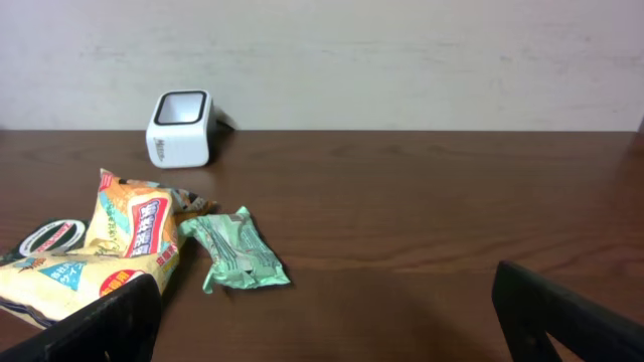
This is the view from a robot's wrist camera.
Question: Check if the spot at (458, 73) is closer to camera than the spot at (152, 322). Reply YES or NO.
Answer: NO

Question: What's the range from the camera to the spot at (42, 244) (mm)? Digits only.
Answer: 321

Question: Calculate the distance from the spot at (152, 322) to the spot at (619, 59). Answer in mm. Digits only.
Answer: 725

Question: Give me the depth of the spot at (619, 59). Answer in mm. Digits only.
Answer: 524

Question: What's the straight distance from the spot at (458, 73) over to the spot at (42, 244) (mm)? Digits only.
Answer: 608

